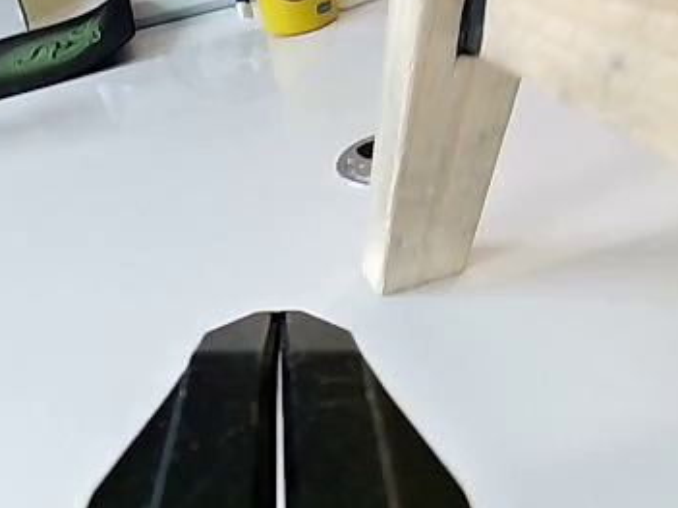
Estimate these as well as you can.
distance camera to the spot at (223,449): 6.3 cm
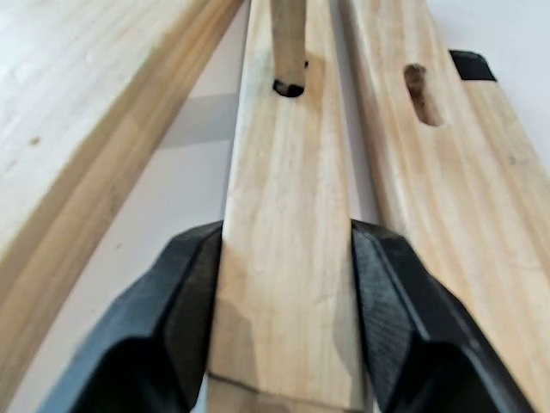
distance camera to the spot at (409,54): 12.3 cm
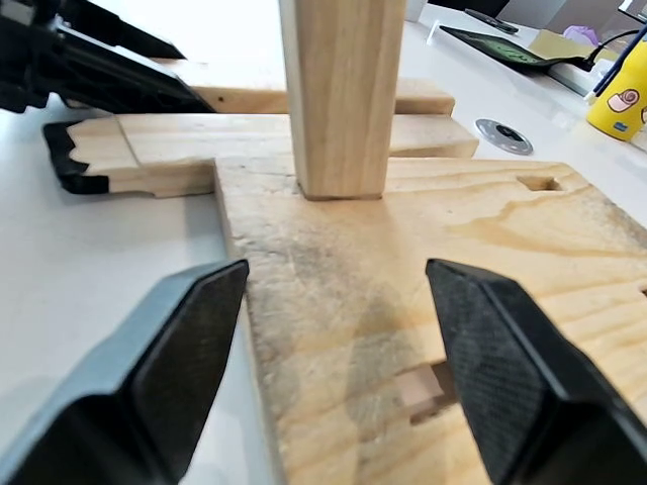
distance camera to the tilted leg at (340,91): 11.0 cm
